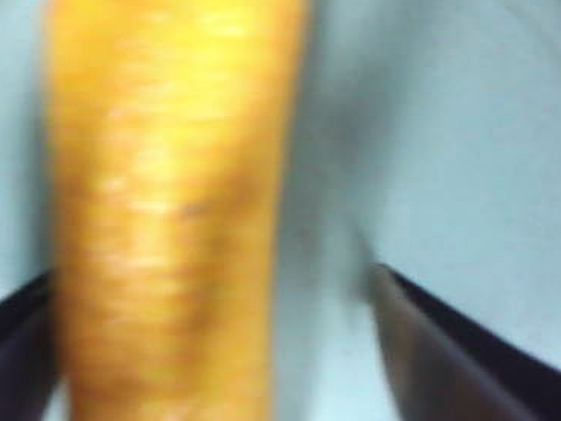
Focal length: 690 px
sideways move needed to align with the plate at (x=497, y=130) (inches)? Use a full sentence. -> With respect to the gripper tips, the lateral displacement of the plate is 2.1 inches to the right.
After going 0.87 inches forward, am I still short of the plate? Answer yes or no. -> no
